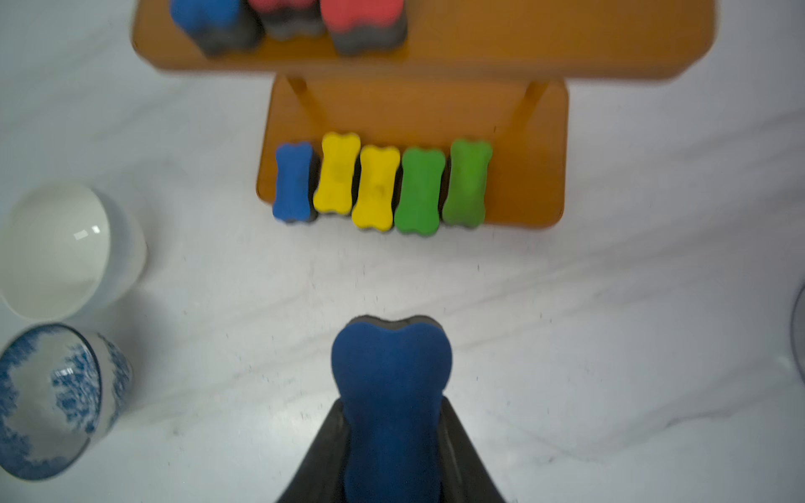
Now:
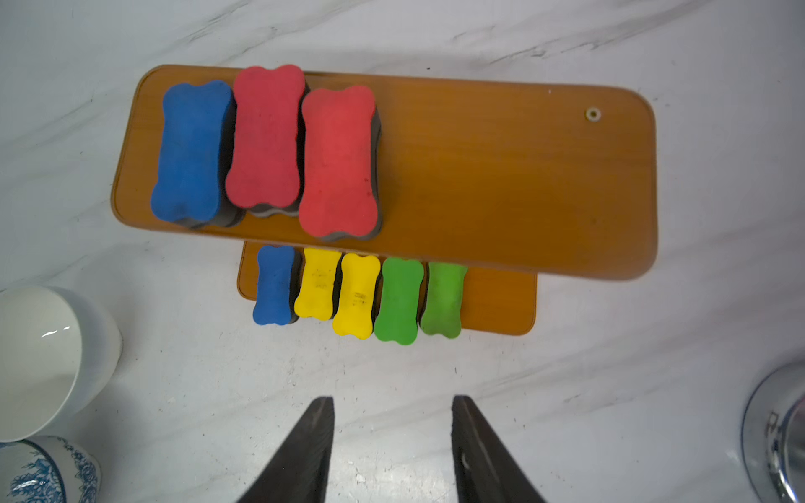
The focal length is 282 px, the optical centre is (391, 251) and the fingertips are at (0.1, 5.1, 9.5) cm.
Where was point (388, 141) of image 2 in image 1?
out of view
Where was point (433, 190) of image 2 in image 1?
[461, 0]
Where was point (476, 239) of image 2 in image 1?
[509, 45]
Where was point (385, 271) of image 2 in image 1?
[405, 163]
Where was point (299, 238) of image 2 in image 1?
[322, 55]
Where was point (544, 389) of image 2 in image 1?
[571, 284]
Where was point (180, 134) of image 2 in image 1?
out of view
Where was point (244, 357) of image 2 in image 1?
[265, 262]
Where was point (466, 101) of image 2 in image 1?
out of view
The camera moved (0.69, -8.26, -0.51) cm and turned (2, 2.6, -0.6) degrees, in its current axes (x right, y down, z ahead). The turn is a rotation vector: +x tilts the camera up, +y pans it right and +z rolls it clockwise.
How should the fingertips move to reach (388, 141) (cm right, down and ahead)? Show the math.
In image 1: out of view, so can't triangulate
Estimated depth ≈ 15.9 cm
Right of the camera ≈ -0.2 cm
Down from the camera ≈ -5.8 cm
From the fingertips = (right, down, depth) − fingertips = (-0.2, -5.8, 15.9) − (0.1, 5.1, 9.5) = (-0.3, -10.9, 6.4) cm
If I closed now, would that point be between the fingertips? no
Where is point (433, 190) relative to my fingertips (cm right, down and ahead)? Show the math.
In image 1: (461, 0)
Lens distortion: small
With the camera's turn undone = (461, 0) rotated by (-2, -2.6, 0.6) degrees = (448, 20)
Parallax in y = 20 − 190 = -170 px
Pixels from centre = 20 − 251 = -231 px
Depth = (focal length × move down − pixels from centre × move ahead) / parallax = (282 × (-8.26) − (-231) × (-0.51)) / (-170) = (-2329.32 − 117.81) / (-170) = -2447.13 / (-170) = 14.4 cm
Right of the camera ≈ 2.1 cm
Down from the camera ≈ -2.9 cm
From the fingertips = (right, down, depth) − fingertips = (2.1, -2.9, 14.4) − (0.1, 5.1, 9.5) = (2.0, -8.0, 4.9) cm
If I closed now, would that point be between the fingertips? no
